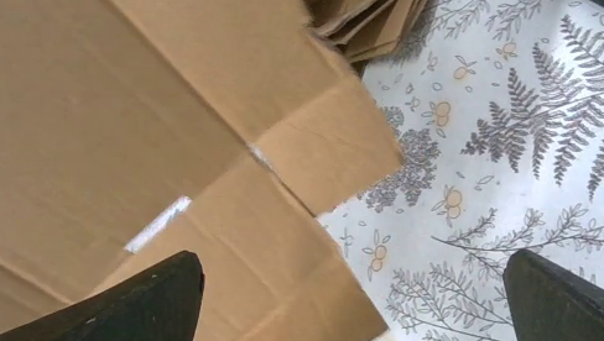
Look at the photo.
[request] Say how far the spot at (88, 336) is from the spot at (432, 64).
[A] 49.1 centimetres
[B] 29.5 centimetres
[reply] B
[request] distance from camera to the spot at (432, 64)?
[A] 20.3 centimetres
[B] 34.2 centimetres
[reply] B
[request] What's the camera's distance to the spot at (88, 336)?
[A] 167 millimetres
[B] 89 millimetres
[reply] B
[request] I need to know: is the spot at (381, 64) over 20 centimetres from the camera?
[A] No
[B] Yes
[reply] B
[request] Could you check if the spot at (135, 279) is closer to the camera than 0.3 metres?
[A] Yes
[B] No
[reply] A
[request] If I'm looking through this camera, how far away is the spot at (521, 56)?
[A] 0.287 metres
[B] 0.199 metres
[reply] A
